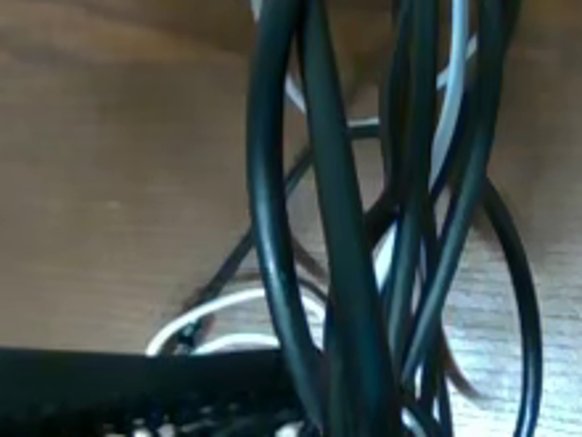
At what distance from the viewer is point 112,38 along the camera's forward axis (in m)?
0.322

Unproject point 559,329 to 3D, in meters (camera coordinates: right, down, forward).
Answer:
(0.090, 0.037, 0.280)

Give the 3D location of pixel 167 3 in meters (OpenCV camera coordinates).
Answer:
(-0.042, -0.074, 0.312)

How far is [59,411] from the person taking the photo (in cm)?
15.8

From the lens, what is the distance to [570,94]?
10.54 inches

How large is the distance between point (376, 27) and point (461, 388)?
0.126 metres

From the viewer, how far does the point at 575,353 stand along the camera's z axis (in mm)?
279

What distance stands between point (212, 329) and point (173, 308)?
0.018 metres

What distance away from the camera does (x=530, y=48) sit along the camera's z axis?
0.270m

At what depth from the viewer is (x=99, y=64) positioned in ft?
1.069

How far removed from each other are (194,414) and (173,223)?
0.157m

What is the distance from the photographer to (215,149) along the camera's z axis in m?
0.315

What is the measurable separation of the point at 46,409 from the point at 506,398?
181 mm

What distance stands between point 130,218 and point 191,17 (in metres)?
0.078

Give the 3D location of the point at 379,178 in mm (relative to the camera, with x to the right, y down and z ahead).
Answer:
(31, -13, 293)

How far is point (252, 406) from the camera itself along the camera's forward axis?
0.181 m

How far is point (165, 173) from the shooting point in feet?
1.062

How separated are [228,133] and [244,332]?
0.241ft
